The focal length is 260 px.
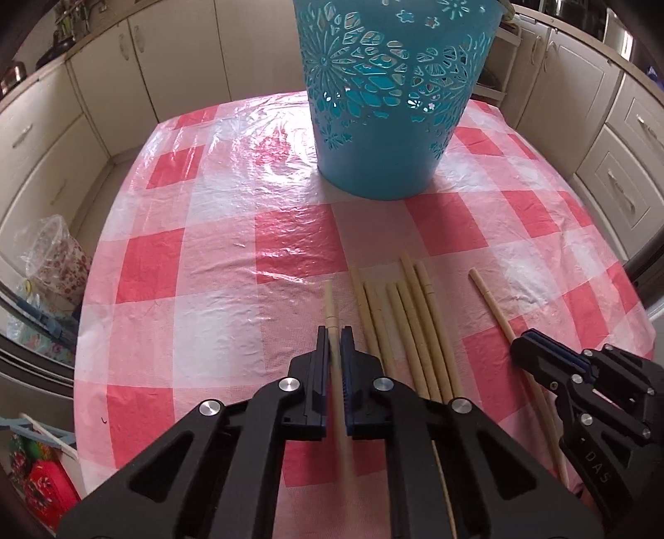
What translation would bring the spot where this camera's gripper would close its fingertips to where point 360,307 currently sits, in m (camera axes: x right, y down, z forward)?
(0.017, -0.014, 0.008)

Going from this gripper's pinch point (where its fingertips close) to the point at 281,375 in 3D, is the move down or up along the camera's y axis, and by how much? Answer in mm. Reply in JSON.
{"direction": "down", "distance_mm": 19}

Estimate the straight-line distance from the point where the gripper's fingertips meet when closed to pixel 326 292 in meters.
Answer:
0.03

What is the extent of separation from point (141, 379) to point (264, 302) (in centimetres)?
9.2

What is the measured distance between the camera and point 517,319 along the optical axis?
0.438 feet

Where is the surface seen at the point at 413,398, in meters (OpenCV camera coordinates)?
(0.027, 0.041, 0.071)

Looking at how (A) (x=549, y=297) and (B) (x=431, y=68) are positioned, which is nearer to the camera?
(B) (x=431, y=68)

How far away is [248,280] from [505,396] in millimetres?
168

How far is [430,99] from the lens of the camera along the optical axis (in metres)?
0.10

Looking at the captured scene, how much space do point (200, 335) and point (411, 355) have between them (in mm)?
116

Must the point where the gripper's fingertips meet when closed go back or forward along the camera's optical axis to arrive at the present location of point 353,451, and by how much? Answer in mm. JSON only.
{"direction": "back", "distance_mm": 31}

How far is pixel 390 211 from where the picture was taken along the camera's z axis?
17.7cm

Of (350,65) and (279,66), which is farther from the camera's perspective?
(279,66)

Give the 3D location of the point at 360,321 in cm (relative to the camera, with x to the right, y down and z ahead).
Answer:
(1.6, 2.8, 13.5)

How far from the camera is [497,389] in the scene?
0.367ft

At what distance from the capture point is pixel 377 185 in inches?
6.68

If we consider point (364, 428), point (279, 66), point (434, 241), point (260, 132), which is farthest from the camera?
point (279, 66)

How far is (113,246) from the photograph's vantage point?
150 mm

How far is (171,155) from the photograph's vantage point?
0.686 feet

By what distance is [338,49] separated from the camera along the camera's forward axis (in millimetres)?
90

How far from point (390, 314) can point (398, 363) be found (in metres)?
0.03

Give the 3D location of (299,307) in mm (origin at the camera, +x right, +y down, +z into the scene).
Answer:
(-17, 21, 138)

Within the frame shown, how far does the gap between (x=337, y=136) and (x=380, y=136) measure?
0.03 meters

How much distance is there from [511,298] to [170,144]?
349mm

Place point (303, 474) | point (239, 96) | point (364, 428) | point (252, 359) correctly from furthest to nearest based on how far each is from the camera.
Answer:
point (239, 96), point (252, 359), point (303, 474), point (364, 428)

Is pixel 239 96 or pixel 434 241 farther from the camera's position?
pixel 239 96

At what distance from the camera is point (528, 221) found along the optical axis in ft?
0.58
